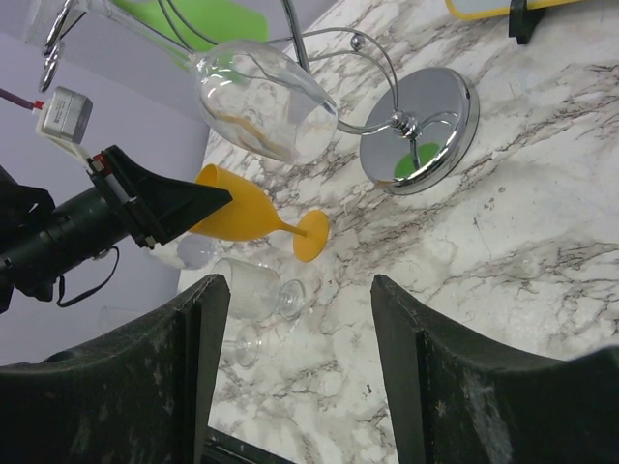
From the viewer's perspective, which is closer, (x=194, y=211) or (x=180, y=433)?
(x=180, y=433)

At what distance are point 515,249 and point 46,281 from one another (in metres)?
0.413

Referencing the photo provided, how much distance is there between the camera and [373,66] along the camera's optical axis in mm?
530

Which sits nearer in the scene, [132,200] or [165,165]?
[132,200]

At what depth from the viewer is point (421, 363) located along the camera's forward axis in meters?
0.081

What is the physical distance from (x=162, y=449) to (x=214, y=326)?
0.046 m

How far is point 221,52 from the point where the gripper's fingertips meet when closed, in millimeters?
161

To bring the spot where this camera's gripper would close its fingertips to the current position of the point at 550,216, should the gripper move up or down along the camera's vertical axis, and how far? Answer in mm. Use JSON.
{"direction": "up", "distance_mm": 34}

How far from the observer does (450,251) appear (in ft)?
1.173

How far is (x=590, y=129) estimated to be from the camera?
0.293 meters

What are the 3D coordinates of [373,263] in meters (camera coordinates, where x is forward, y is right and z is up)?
(0.428, 0.069, -0.032)

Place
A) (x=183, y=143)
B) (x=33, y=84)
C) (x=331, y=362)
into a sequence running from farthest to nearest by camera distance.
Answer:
(x=183, y=143)
(x=33, y=84)
(x=331, y=362)

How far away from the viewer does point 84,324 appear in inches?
30.33

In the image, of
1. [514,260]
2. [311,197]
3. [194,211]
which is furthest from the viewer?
[311,197]

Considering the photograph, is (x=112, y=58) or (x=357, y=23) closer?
(x=357, y=23)

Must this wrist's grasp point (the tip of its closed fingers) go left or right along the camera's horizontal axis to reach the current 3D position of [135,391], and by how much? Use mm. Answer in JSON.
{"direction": "left", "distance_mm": 29}

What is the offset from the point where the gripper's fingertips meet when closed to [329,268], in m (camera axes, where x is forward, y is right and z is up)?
(0.335, 0.027, -0.023)

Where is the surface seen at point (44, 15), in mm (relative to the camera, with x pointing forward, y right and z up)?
(181, -130, 106)

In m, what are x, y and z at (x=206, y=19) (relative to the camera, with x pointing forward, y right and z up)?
(0.354, -0.100, 0.203)

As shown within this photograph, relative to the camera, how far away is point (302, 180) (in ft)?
1.936

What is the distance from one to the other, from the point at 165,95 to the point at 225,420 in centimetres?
78.6

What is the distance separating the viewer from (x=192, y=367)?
10.6 cm

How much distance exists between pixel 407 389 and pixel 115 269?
33.92 inches

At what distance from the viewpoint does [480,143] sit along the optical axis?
0.365 metres

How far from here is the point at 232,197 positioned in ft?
1.336

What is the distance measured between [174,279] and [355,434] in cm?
65.6

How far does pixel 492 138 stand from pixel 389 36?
256 mm
